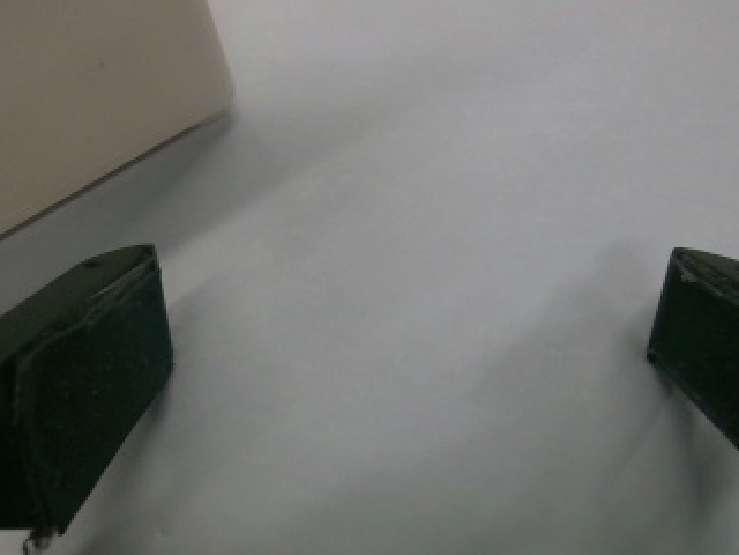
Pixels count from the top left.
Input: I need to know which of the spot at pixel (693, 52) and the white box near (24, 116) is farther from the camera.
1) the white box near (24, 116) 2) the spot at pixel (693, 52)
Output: 2
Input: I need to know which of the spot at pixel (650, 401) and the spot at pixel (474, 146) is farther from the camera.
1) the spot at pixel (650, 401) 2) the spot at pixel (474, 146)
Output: 2
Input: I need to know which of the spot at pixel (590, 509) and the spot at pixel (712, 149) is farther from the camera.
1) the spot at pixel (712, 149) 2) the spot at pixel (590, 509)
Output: 1
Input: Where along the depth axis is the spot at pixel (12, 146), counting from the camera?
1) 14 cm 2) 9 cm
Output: 2
